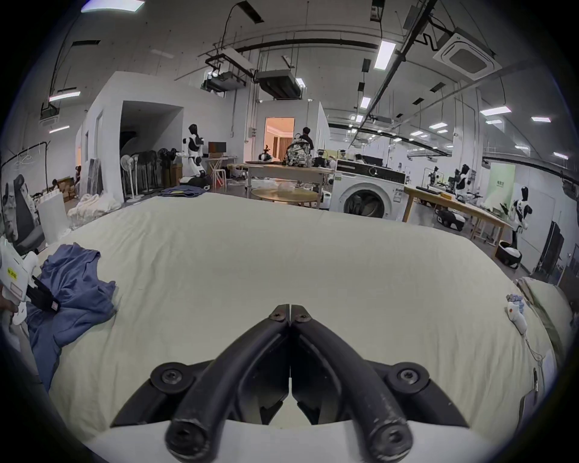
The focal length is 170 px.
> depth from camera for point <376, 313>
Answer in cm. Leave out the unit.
28.5
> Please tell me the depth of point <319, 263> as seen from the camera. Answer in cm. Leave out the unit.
43.0
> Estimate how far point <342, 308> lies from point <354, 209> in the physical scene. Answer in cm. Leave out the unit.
128.0
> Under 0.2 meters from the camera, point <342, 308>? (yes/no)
no
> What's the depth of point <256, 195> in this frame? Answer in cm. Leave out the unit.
168.3
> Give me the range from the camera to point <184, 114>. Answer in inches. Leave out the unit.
137.1
